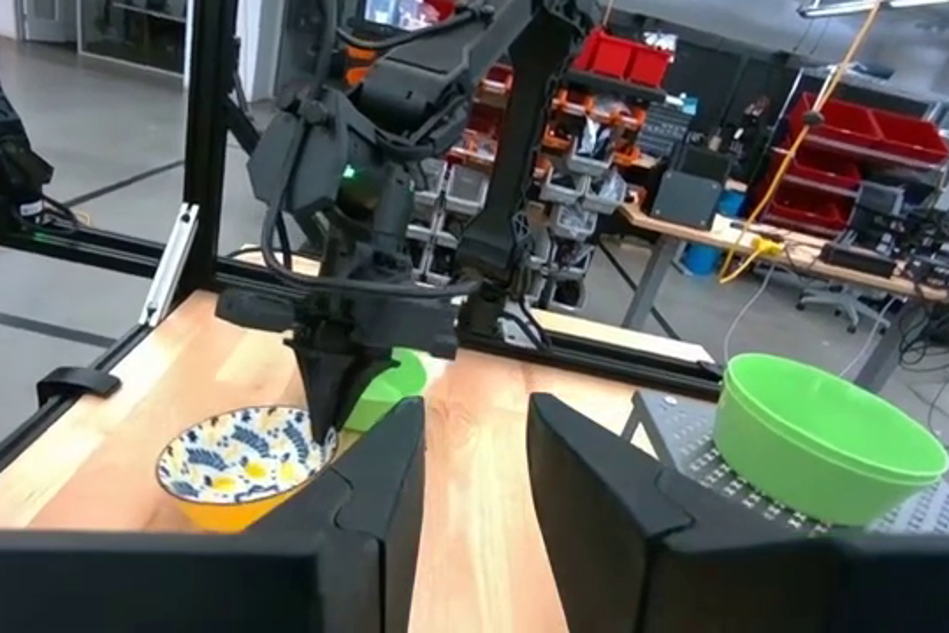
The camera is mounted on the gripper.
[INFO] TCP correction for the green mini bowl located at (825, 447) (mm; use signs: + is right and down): (214, 116)
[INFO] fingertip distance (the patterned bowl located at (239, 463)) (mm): 355
